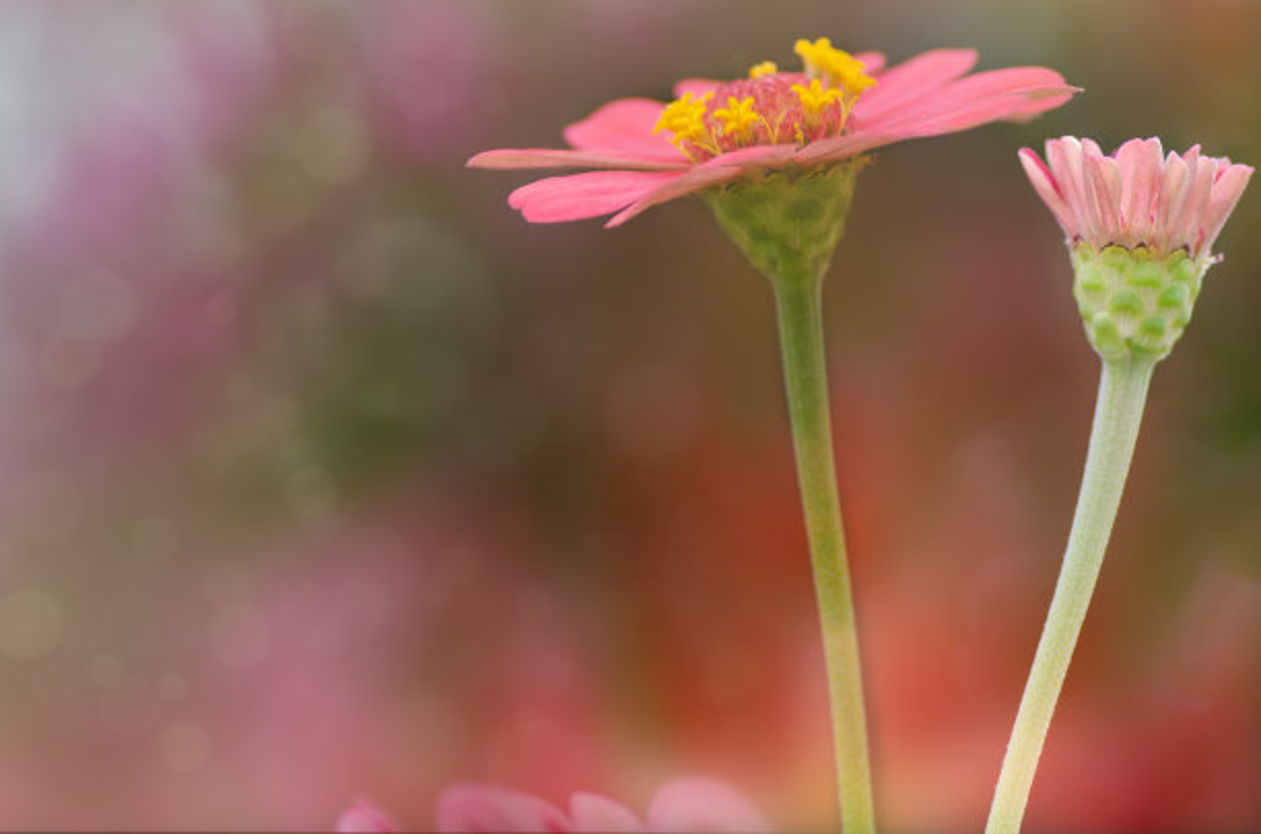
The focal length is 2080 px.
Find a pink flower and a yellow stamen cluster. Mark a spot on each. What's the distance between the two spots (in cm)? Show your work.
Pink flower: pixel (765, 126), depth ≈ 19.1 cm
Yellow stamen cluster: pixel (769, 106), depth ≈ 19.2 cm
Offset in the image plane ≈ 0.2 cm
Depth offset = 19.2 - 19.1 = 0.1 cm
Total distance = √(offset in the image plane² + depth offset²) = √(0.2² + 0.1²) = 0.2 cm
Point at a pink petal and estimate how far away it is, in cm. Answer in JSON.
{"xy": [569, 159], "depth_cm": 17.7}
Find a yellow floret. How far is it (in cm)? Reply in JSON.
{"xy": [833, 66], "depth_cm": 19.6}
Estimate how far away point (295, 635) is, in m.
0.252
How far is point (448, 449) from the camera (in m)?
0.257
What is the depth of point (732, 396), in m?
0.259
